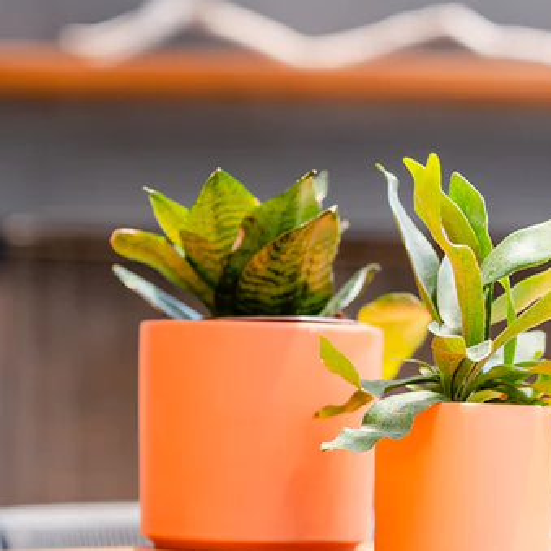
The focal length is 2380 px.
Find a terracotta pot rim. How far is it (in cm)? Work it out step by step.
Location: (257, 321)
Edge pixels: (142, 322), (374, 327)
Size in the image = sqrt((374 - 142)**2 + (327 - 322)**2) = 232 px
Real size ~ 15.8 cm
Depth = focal length * real size / size in the image = 2380 * 15.8 / 232 = 162.1 cm
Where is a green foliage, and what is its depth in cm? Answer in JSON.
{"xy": [499, 314], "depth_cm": 156.9}
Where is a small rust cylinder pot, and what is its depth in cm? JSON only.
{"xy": [251, 454], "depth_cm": 160.1}
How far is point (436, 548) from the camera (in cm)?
151.1
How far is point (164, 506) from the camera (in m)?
1.618
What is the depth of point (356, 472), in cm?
163.2
